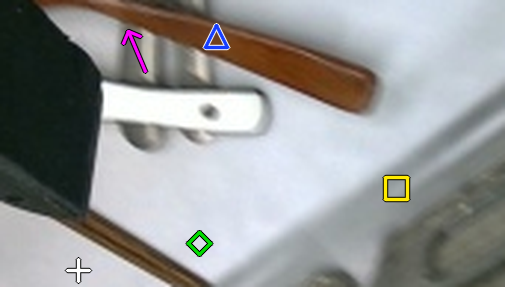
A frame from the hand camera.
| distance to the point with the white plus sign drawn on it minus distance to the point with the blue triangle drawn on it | 72 millimetres |
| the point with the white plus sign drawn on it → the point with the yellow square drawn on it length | 151 millimetres |
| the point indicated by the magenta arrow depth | 249 millimetres |
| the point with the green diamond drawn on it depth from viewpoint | 275 millimetres |
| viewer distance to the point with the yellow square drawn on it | 240 millimetres |
